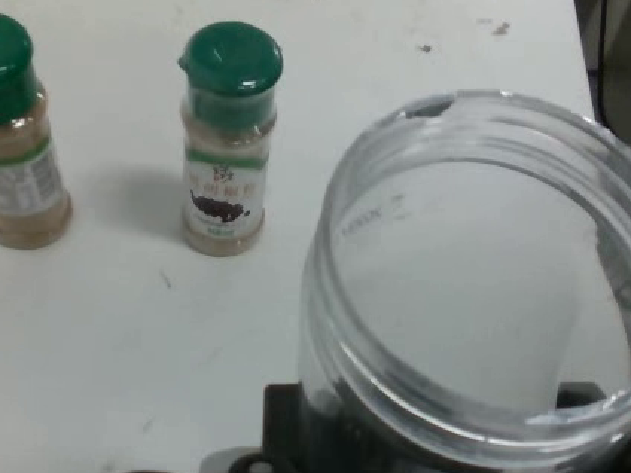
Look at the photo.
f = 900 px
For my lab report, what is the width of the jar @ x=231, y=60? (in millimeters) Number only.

33

